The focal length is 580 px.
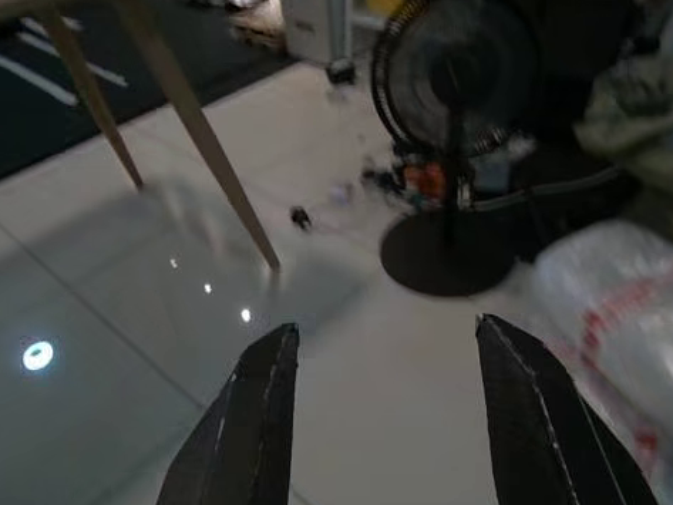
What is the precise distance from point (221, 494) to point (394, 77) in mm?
1067

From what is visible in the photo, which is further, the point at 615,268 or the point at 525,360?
the point at 615,268

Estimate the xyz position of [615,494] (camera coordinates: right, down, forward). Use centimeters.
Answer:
(3.4, 2.9, 6.8)

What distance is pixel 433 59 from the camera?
3.414 feet

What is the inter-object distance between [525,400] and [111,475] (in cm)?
104.1

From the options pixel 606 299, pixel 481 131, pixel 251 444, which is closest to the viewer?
pixel 251 444

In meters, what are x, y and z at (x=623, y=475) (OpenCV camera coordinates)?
(0.036, 0.028, 0.071)

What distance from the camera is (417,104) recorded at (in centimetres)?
107.8

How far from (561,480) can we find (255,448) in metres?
0.039

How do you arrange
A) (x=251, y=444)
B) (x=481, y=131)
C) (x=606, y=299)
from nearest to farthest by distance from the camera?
(x=251, y=444) → (x=606, y=299) → (x=481, y=131)

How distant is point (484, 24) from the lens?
99.7 cm

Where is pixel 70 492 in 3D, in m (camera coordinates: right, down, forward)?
(-0.440, 0.399, 0.959)

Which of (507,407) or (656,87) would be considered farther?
(656,87)

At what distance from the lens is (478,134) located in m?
1.064

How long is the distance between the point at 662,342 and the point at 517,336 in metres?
0.805

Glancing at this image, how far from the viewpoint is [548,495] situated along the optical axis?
7.5 centimetres

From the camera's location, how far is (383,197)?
1.527 metres

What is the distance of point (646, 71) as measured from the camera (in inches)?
39.42

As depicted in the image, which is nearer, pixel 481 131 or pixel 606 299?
pixel 606 299

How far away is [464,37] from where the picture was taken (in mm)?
1014

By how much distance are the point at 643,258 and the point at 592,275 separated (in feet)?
0.281

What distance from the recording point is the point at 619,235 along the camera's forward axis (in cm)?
96.1

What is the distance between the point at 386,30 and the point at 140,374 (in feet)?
2.620
